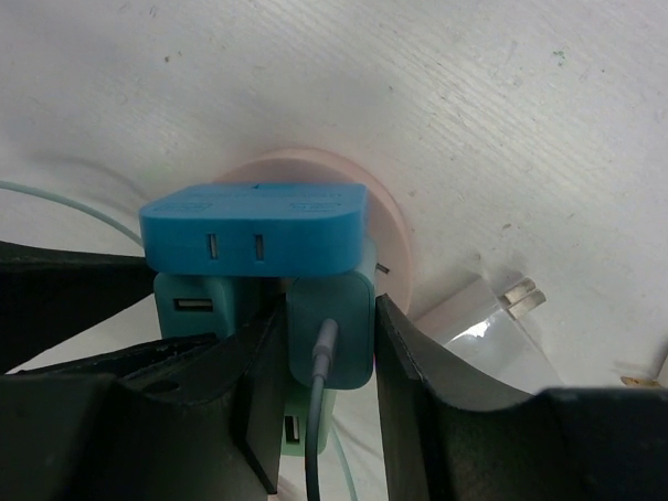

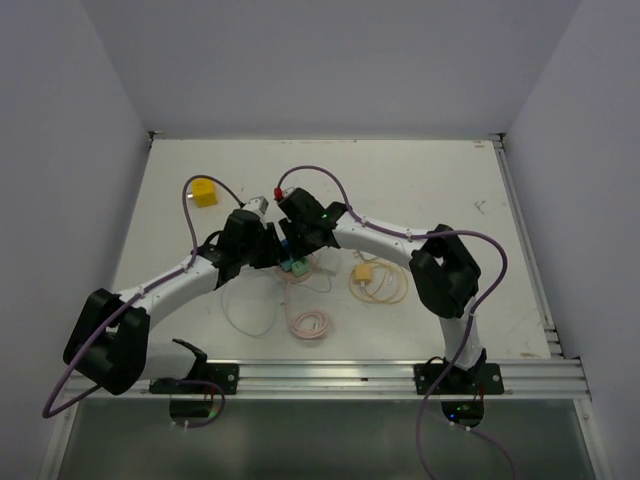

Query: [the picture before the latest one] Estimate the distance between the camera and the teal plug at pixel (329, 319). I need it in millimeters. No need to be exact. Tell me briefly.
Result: Close to 132 millimeters.
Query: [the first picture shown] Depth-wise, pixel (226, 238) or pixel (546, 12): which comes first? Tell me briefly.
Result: I'd say pixel (226, 238).
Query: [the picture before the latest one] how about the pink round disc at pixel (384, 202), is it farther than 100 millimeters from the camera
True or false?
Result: true
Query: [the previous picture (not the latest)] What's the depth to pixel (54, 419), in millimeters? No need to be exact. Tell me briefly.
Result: Roughly 32 millimeters from the viewpoint.
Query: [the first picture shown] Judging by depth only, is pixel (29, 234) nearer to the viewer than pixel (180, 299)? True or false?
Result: false
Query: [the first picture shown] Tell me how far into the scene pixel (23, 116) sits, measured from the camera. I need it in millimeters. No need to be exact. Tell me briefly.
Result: Estimated at 194 millimeters.
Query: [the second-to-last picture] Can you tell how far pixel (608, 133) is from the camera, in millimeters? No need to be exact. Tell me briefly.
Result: 172 millimeters, roughly.
